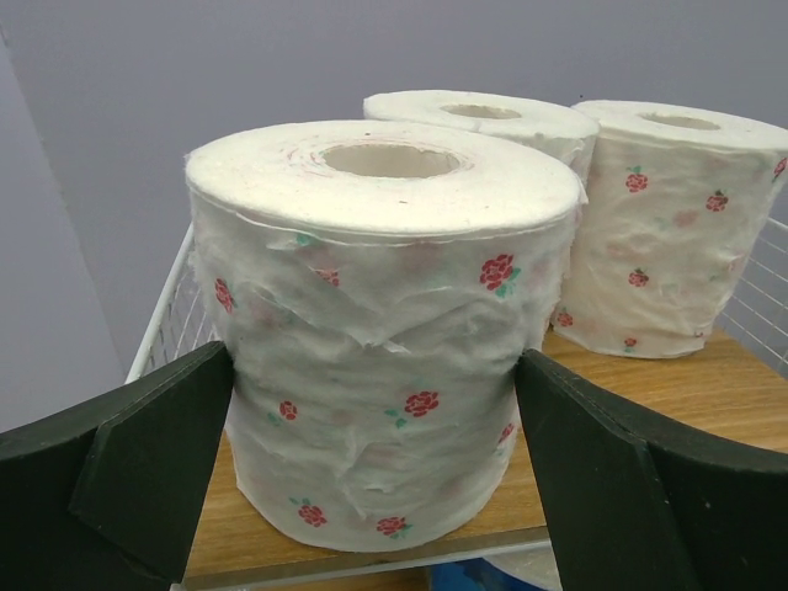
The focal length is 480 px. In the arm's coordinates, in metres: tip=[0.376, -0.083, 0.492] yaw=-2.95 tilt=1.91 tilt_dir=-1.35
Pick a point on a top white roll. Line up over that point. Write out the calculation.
Top white roll: pixel (445, 181)
Spot straight below the gripper: (376, 362)
Offset right in the picture ≈ 0.014 m
Offset up in the picture ≈ 0.004 m
Picture right, in the arm's axes = (cos(yaw), sin(yaw)) = (cos(-2.95), sin(-2.95)) = (-0.982, -0.190)
Picture up, in the arm's axes = (-sin(yaw), cos(yaw)) = (0.190, -0.982)
Move = offset right * picture right + offset up * picture up = 0.014 * (-0.982, -0.190) + 0.004 * (0.190, -0.982) = (-0.013, -0.007) m
Target = tip + move = (0.376, -0.083) + (-0.013, -0.007) = (0.363, -0.090) m
Distance to move = sqrt((-0.013)^2 + (-0.007)^2) = 0.015 m
Already lined up (within 0.02 m)? 0.015 < 0.02, so yes
